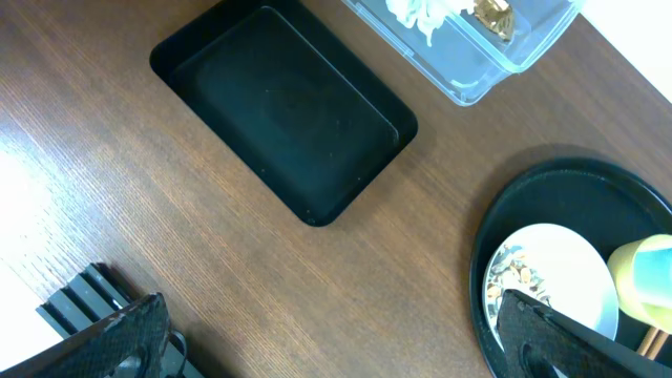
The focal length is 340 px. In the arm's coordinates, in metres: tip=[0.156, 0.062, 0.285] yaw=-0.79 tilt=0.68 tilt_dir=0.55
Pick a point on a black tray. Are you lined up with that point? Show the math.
Black tray: pixel (284, 92)
Where the gripper would land, going straight down: (285, 272)
Offset right in the picture ~ -0.010 m
Offset up in the picture ~ 0.216 m
Picture right, in the arm's axes = (cos(yaw), sin(yaw)) = (cos(-0.79), sin(-0.79)) = (0.704, -0.710)
Picture up, in the arm's axes = (-sin(yaw), cos(yaw)) = (0.710, 0.704)
Move = offset right * picture right + offset up * picture up = -0.010 * (0.704, -0.710) + 0.216 * (0.710, 0.704) = (0.146, 0.159) m
New position = tip + move = (0.156, 0.062) + (0.146, 0.159) = (0.302, 0.221) m
Distance to move = sqrt(0.146**2 + 0.159**2) = 0.216 m
Lined up (within 0.02 m)? 0.216 >= 0.02, so no
